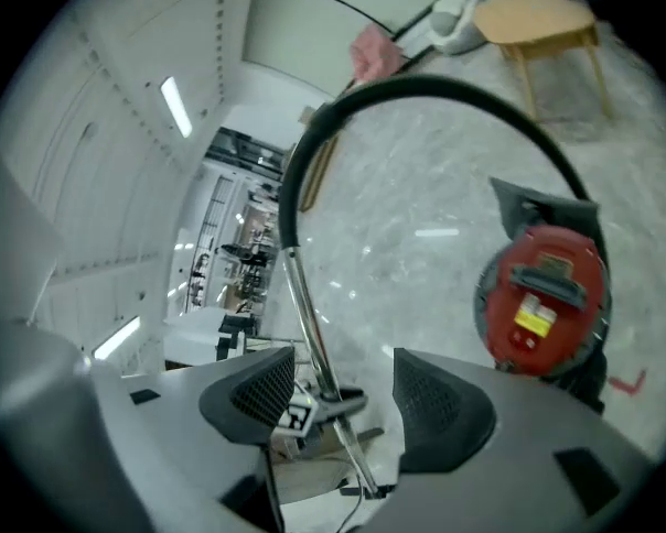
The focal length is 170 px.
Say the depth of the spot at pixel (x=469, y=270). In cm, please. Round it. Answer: 62 cm
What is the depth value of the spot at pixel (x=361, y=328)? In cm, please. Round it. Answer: 116 cm
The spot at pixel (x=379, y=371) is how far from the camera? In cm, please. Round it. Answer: 90 cm
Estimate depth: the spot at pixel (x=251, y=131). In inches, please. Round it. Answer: 151 in
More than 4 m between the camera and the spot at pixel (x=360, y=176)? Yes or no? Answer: No
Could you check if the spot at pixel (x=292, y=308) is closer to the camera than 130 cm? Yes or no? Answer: No
